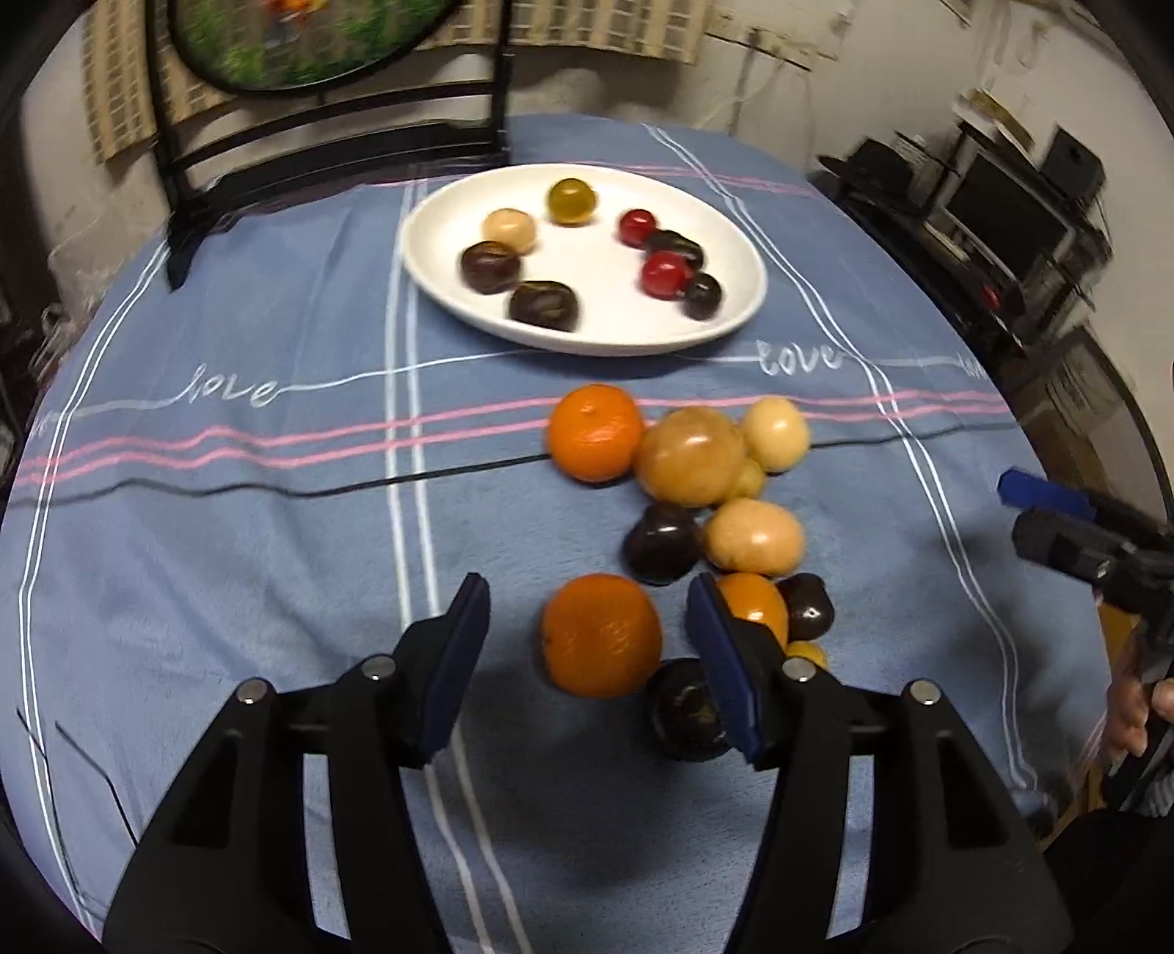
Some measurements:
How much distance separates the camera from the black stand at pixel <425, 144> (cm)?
33.7 cm
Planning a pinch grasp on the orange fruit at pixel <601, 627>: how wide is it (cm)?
4.1 cm
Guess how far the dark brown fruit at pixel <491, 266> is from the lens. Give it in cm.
25.5 cm
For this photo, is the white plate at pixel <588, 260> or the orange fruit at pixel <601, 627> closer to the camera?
the orange fruit
